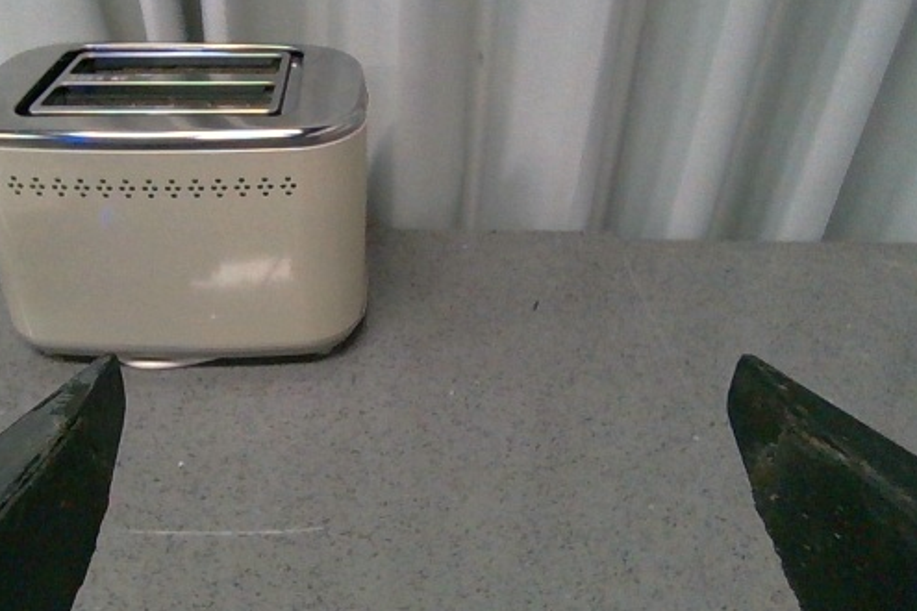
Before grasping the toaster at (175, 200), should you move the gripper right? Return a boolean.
false
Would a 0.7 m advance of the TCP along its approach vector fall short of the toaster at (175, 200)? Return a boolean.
false
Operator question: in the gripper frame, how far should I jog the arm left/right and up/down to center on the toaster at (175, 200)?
left 0.111 m; down 0.141 m
